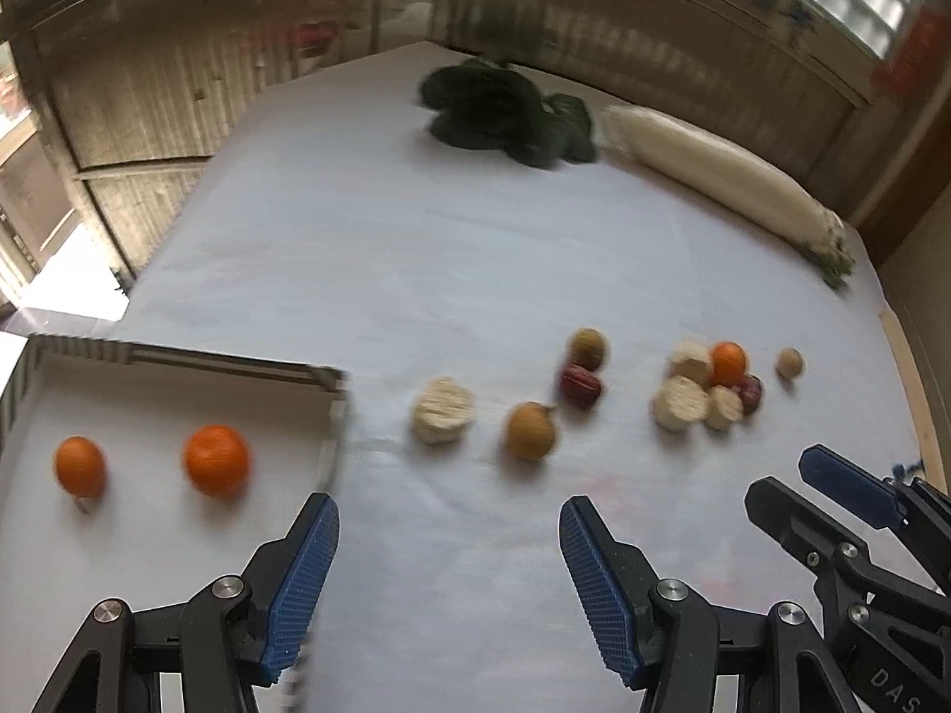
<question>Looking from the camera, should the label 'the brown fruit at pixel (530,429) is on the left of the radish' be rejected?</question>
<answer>No.</answer>
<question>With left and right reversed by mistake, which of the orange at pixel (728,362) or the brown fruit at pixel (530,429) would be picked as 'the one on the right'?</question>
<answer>The brown fruit.</answer>
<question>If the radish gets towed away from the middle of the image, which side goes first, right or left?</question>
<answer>Right.</answer>
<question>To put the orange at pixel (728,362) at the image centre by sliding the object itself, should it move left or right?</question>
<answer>Left.</answer>
